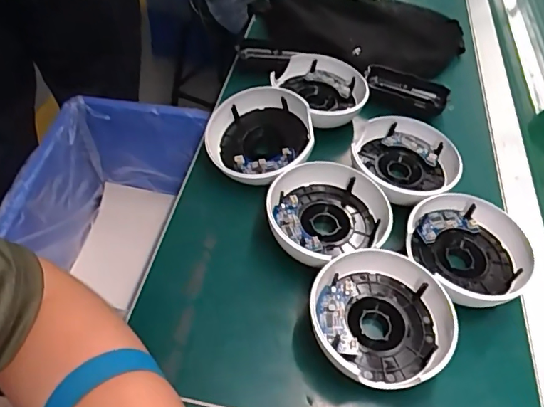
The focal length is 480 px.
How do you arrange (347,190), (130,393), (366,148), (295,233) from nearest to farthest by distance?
(130,393) → (295,233) → (347,190) → (366,148)

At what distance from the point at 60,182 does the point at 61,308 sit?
0.456 metres

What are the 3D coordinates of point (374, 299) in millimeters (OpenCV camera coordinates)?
(90, 85, 421)

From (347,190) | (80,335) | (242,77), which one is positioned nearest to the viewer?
(80,335)

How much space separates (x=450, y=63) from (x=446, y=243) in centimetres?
35.6

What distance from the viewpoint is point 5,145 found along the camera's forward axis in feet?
2.788

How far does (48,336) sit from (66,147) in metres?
0.476

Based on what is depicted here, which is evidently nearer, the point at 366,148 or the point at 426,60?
the point at 366,148

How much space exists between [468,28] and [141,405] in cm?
69.0

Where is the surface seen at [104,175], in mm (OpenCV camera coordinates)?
(-318, -54, 912)

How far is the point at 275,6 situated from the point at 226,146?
0.321 metres

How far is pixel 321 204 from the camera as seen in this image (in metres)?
0.487

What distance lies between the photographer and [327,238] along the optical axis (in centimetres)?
46.3

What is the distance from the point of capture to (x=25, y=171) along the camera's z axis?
0.679 metres

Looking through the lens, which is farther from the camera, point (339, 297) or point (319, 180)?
point (319, 180)

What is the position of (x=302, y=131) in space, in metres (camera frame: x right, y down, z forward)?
(0.034, -0.079, 0.520)

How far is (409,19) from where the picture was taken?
678 millimetres

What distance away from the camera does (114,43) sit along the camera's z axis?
88.6cm

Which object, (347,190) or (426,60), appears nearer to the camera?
(347,190)

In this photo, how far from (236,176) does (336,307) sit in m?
0.170

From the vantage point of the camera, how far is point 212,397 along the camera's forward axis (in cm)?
37.1

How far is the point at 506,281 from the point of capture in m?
0.446

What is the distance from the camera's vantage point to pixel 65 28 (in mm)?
879
